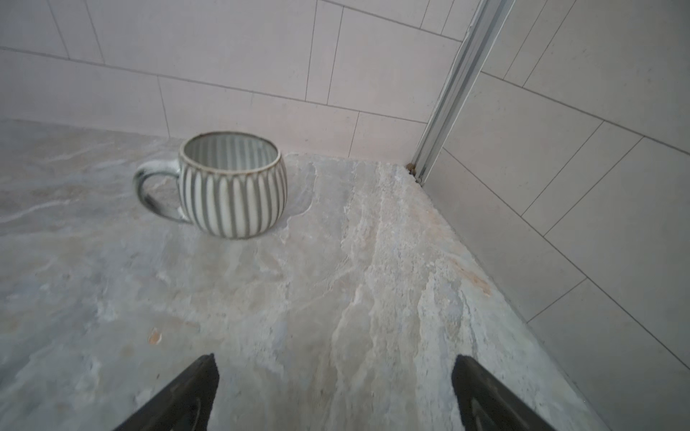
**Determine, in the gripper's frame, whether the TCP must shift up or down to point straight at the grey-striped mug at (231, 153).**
up

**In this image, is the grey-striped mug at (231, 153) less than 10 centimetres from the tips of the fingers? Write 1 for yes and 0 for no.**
0

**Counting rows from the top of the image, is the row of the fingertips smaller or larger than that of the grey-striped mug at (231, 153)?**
larger

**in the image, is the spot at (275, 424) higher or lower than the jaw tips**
lower

